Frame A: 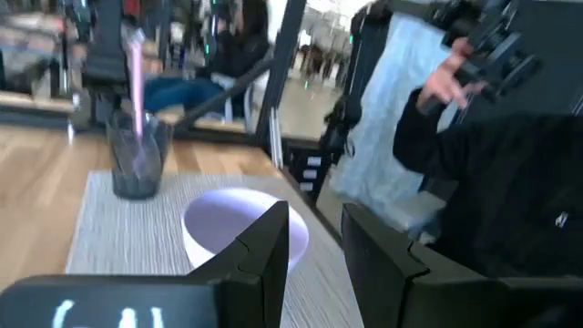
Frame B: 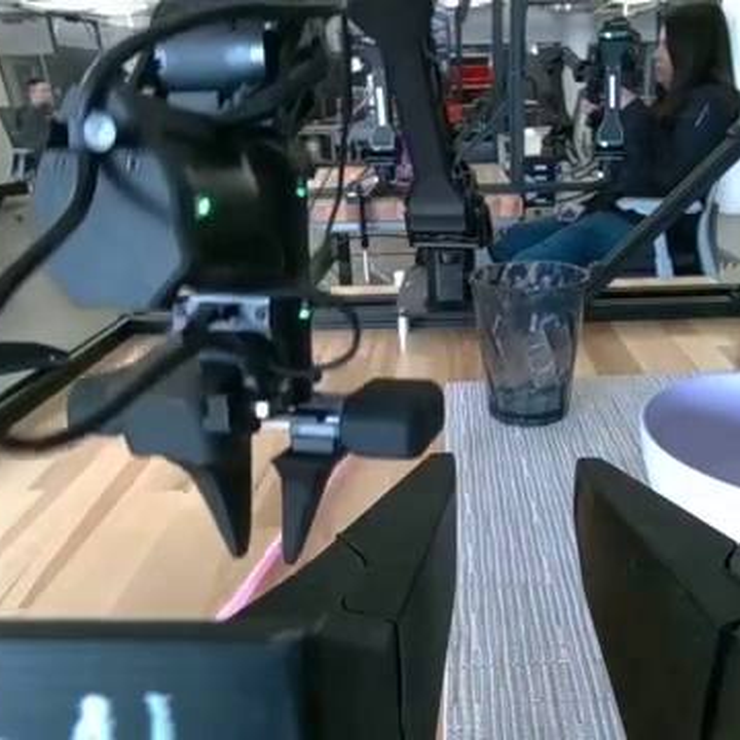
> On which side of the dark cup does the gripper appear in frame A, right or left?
right
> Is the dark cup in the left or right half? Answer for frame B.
right
